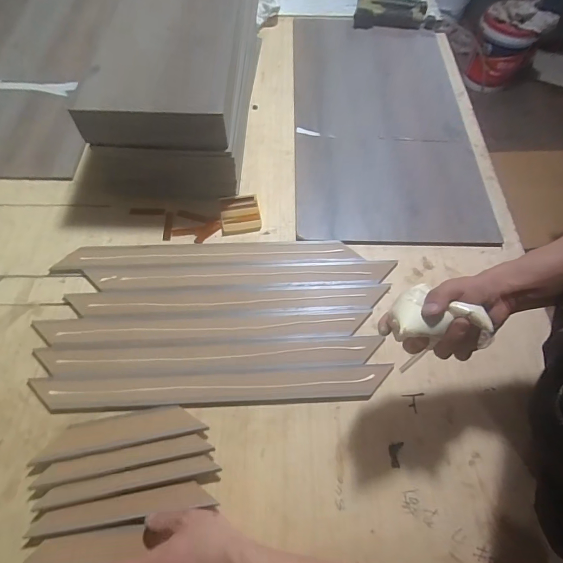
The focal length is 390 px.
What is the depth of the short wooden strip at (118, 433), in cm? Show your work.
Edge pixels: (29, 463), (205, 425)
True size ≈ 24.1 cm
Size in the image = √((205 - 29)² + (463 - 425)²) = 180 px
Depth = focal length × true size / size in the image = 390 × 24.1 / 180 = 52.2 cm
